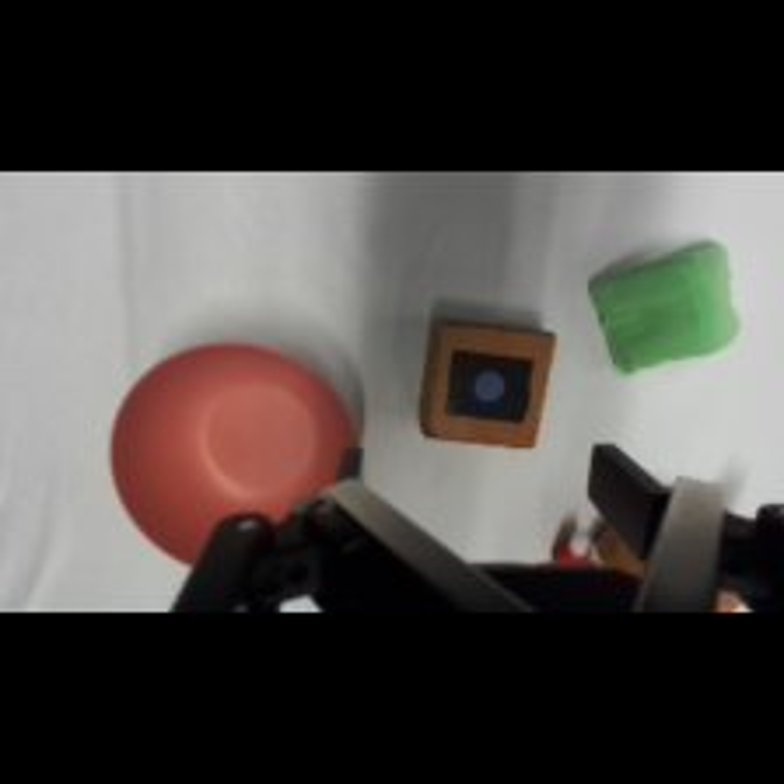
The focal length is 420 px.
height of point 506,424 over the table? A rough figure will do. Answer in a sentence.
Its height is 4 cm.
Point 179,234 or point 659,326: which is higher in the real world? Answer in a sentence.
It's point 659,326.
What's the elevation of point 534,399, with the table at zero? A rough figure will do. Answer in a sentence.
Its height is 4 cm.
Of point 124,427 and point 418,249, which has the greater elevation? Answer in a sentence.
It's point 124,427.
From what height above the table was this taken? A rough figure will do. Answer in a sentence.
The camera is at 34 cm.
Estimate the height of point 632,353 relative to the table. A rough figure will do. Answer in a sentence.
Its height is 2 cm.
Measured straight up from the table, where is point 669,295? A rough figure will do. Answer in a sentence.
It's 4 cm up.
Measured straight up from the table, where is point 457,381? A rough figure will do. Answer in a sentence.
It's 4 cm up.
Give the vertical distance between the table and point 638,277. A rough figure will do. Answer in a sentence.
Its height is 3 cm.
